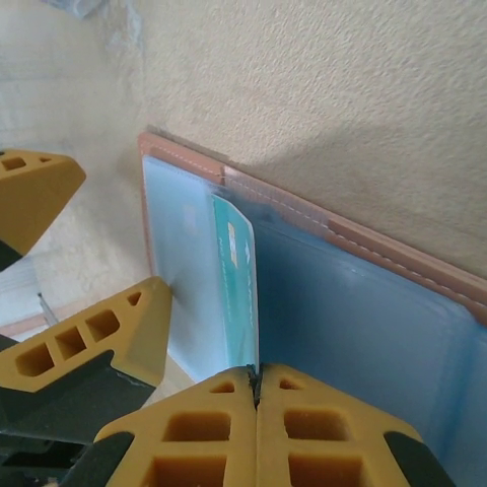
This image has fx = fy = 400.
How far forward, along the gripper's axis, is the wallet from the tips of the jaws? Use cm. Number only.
2.4
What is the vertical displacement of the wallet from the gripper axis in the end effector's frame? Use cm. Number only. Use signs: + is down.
-1.4
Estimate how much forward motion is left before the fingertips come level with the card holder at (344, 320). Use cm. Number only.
0.6
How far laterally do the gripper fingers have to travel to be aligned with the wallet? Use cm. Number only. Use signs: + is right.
+0.4
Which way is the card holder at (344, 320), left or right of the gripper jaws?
right
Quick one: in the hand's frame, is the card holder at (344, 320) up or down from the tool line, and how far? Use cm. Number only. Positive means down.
-1.5
